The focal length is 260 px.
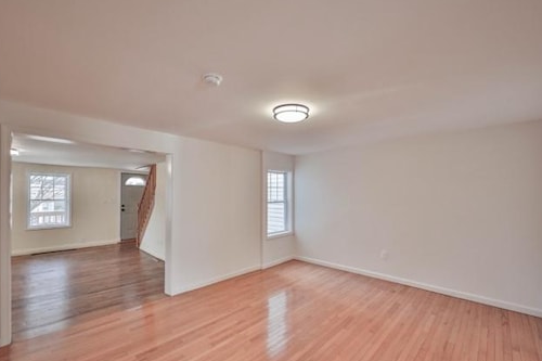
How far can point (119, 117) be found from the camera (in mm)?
3044

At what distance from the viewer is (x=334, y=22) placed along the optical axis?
1366mm

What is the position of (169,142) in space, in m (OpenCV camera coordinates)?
(-1.45, -0.53, 3.84)

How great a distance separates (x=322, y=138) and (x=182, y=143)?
6.99ft

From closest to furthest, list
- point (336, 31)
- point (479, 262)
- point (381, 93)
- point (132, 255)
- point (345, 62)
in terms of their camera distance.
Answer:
point (336, 31) → point (345, 62) → point (381, 93) → point (479, 262) → point (132, 255)

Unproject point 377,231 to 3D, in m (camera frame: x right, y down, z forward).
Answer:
(1.84, 0.88, 4.38)

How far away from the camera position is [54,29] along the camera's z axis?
1475 mm

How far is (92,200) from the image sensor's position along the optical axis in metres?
7.62

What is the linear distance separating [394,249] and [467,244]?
3.34 ft

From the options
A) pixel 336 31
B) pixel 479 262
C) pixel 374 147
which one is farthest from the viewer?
pixel 374 147

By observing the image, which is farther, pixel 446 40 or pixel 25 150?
pixel 25 150

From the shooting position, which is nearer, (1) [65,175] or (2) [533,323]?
(2) [533,323]

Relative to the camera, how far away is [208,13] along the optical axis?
51.9 inches

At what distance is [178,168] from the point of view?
12.9 feet

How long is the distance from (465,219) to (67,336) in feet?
16.2

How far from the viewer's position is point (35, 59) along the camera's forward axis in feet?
5.90

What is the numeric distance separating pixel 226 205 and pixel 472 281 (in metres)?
3.82

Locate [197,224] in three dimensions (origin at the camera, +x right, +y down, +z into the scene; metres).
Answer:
(-1.14, 0.71, 4.14)

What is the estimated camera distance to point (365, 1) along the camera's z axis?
4.00 feet

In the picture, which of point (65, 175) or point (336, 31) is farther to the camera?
point (65, 175)

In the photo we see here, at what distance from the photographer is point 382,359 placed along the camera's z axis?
221cm

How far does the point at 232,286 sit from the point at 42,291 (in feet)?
9.29

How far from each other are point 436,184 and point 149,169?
24.2 feet
